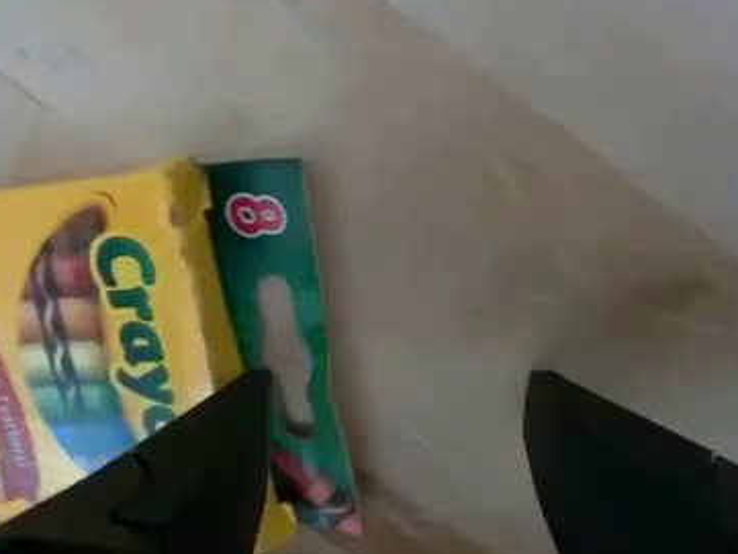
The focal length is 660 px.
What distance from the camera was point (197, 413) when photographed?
0.283ft

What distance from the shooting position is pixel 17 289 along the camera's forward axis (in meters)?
0.107

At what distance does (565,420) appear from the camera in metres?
0.090

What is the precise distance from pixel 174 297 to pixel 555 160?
0.060 meters

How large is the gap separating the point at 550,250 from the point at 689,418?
3.6cm

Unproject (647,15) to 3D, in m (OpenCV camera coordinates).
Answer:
(0.035, -0.033, 0.087)

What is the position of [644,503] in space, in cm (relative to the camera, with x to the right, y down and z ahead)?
(3.0, 2.4, 7.2)

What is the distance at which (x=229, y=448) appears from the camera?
0.079 meters

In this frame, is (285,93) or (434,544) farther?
(434,544)

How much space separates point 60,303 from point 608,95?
89 millimetres

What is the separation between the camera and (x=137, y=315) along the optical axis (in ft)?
0.341

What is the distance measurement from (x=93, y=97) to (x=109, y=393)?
0.159 ft

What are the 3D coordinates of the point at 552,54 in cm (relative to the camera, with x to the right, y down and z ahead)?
(2.4, -3.0, 9.0)

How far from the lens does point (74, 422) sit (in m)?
0.114

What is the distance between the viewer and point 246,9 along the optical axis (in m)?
0.094

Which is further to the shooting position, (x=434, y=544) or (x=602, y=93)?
(x=434, y=544)

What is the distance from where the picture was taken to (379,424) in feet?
0.384

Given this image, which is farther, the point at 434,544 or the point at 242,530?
the point at 434,544

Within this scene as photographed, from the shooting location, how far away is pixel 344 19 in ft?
0.303

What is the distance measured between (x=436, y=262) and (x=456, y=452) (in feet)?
0.117

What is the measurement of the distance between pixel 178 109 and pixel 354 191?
3.0 centimetres
